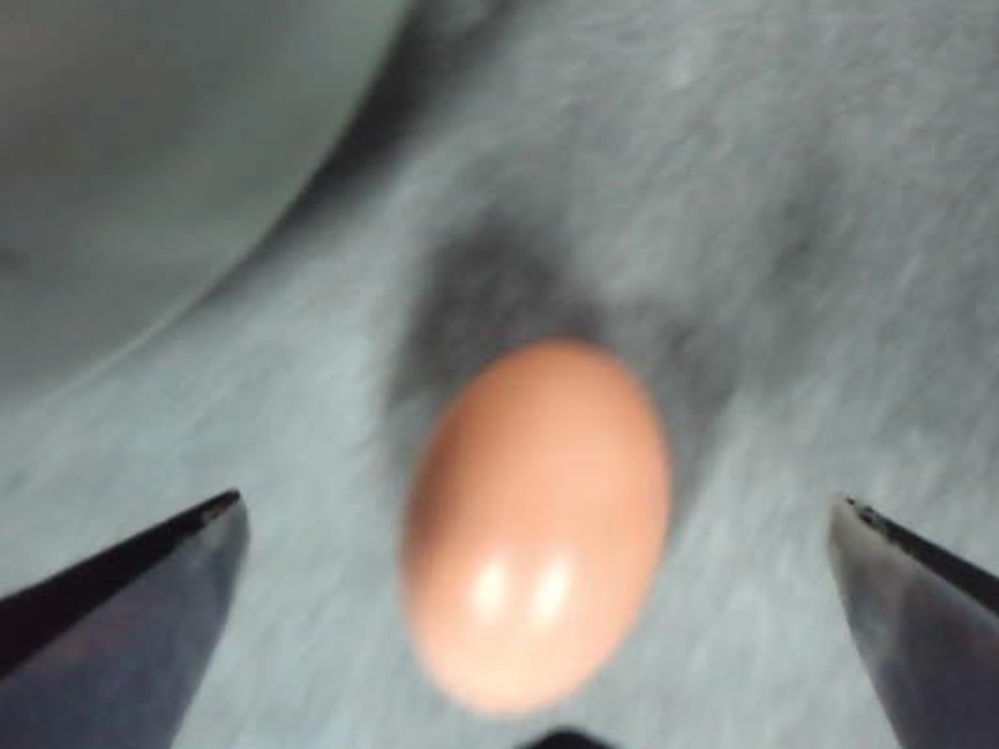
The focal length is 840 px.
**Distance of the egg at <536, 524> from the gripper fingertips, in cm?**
0.8 centimetres

